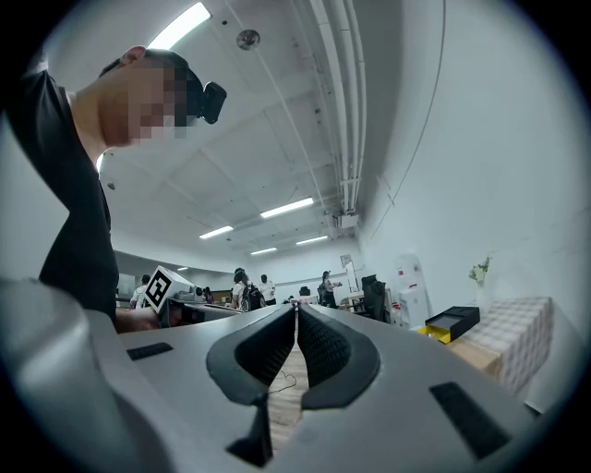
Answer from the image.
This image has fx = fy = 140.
Q: distance between point <244, 290> and point <389, 275>? Give it in feet. Format: JSON
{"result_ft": 9.8}
How far does the camera sit from point <244, 290>? Give it in feet. Format: JSON
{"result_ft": 6.6}
How much is the distance from point <377, 175> to point <239, 285>? Give it in feet. Format: JSON
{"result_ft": 9.9}
Report the depth value at point <389, 275>. Give it in feet. Format: JSON
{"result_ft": 9.0}
What distance is there between point <329, 191> and point <188, 161>? Give it in feet. Format: JSON
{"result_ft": 11.8}
